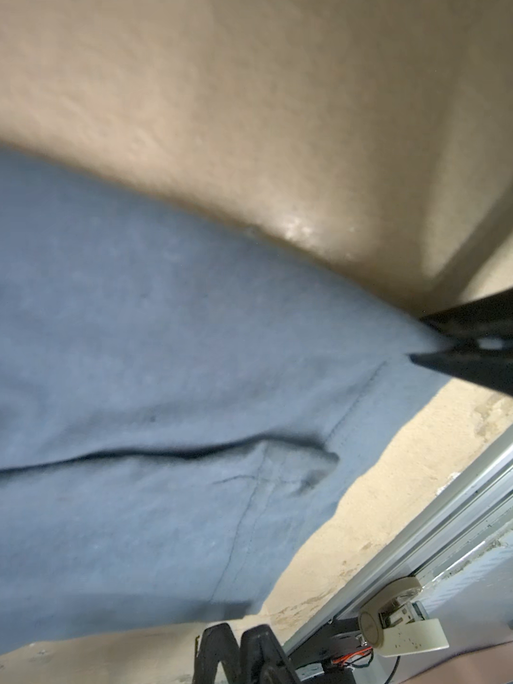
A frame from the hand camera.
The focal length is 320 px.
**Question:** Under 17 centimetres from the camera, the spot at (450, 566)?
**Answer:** Nope.

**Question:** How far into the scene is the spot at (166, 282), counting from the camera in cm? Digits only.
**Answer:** 6.6

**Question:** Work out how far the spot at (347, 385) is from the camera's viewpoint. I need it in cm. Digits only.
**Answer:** 9.9

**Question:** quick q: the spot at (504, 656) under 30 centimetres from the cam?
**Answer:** Nope.

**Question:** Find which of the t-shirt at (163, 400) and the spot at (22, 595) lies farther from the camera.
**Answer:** spot at (22, 595)

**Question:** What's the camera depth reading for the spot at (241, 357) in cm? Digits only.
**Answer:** 8.1

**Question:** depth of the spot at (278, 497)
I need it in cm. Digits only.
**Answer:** 12.2

